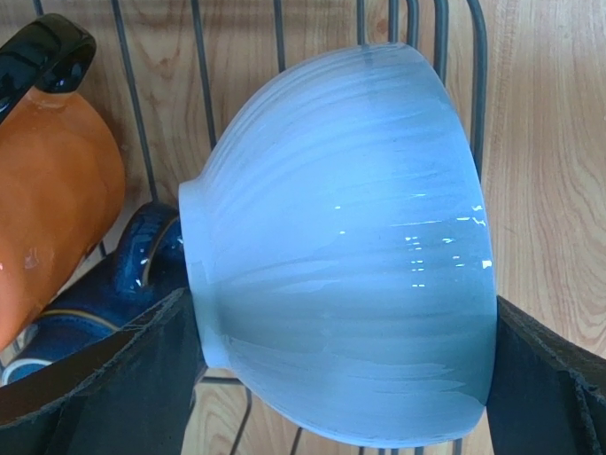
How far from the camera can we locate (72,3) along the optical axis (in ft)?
0.79

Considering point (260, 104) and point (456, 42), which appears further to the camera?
point (456, 42)

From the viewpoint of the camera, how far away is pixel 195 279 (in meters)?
0.14

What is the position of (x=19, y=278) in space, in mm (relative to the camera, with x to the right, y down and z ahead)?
(-86, 16, 181)

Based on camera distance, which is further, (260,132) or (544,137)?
(544,137)

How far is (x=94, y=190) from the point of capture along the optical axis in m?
0.22

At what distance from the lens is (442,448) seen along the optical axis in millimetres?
333

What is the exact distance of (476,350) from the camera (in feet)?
0.41

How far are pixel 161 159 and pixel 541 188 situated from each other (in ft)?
0.56

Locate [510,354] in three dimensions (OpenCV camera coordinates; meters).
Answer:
(0.044, 0.027, 0.118)

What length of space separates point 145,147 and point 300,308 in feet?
0.54

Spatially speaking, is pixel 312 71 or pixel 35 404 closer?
pixel 35 404

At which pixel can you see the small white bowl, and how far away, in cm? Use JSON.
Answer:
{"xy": [335, 220], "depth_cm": 12.6}

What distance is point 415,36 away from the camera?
0.23m

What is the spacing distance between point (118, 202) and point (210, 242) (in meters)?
0.12

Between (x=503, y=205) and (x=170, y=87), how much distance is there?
0.511 feet

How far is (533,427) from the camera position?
10.4cm

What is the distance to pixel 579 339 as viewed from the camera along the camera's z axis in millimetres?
283
